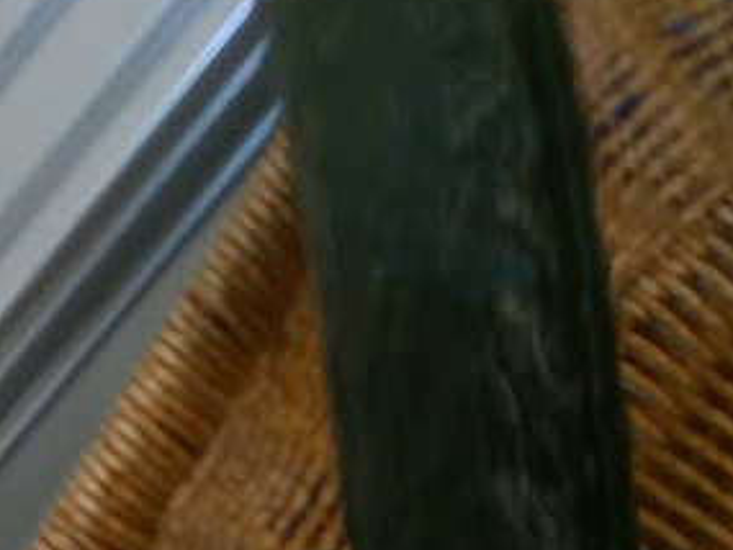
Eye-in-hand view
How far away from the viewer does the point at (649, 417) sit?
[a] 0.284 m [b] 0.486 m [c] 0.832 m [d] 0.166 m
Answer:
a
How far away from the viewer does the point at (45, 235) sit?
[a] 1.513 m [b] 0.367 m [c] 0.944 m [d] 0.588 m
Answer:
b
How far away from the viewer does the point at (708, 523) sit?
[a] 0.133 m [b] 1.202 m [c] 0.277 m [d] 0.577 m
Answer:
c
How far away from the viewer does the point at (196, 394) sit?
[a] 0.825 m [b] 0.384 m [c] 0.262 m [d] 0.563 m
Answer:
c
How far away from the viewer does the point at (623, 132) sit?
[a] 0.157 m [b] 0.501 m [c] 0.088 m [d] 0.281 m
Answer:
d
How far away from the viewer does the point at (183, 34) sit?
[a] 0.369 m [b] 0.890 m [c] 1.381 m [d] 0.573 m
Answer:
a
